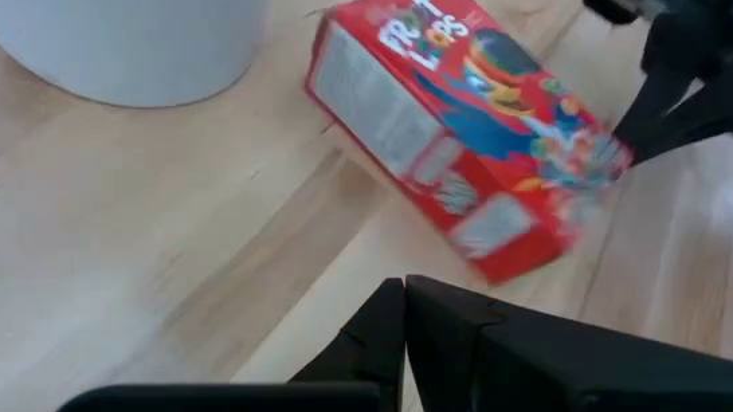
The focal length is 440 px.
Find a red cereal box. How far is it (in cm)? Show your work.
Position in the image: (487, 142)
Edges: (347, 4), (577, 234)
Apparent size = √((577 - 347)² + (234 - 4)²) = 325 px
Real size ≈ 11.7 cm
Depth = focal length × real size / apparent size = 440 × 11.7 / 325 = 15.8 cm
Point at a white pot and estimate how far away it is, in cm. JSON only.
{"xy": [138, 40], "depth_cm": 13.0}
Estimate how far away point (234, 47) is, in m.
0.153
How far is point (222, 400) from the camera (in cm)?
3.5
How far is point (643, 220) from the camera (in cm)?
23.5
